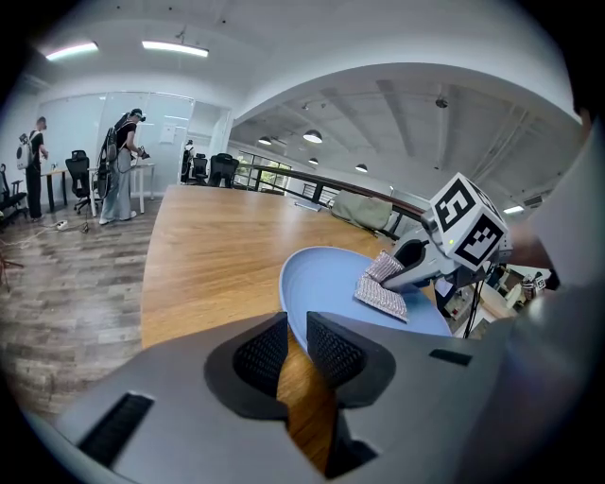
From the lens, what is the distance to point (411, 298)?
0.20 metres

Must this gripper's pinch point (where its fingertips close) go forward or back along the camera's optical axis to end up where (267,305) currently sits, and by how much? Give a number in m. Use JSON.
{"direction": "forward", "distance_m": 0.040}

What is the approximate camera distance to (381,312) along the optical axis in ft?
0.58

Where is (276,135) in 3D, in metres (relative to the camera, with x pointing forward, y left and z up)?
(4.868, 0.937, 4.261)

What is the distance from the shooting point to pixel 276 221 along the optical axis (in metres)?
0.43

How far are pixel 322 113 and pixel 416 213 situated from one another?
4.51m

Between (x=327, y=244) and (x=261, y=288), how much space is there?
0.25m

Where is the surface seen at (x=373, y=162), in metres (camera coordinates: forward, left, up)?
(4.679, -2.832, 3.074)

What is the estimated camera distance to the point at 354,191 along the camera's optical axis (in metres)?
0.99

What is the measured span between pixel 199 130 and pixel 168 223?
206.27 inches

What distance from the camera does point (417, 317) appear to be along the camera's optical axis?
6.61 inches

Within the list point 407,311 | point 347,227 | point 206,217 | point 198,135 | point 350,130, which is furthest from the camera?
point 350,130

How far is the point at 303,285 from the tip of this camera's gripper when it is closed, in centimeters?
7.7

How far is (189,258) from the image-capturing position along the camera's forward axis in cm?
17.2

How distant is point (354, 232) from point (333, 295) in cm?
47.4

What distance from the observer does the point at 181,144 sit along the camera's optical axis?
7.439 ft

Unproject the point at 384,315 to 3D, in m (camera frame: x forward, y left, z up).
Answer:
(0.172, -0.119, -0.104)

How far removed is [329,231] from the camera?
49.9cm

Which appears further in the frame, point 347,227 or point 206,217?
point 347,227

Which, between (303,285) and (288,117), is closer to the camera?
(303,285)

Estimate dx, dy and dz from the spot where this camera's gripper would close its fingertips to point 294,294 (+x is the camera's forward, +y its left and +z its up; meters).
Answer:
(0.055, 0.015, -0.010)

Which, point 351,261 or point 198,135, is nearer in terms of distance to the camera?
point 351,261

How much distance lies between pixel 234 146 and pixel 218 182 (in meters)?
3.75

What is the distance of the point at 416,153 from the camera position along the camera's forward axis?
341.5cm

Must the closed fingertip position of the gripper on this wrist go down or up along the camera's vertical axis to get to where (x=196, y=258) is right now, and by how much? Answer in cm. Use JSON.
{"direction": "up", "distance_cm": 3.0}

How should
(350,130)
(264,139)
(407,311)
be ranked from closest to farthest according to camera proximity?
(407,311) → (350,130) → (264,139)

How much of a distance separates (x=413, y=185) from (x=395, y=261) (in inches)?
232.03
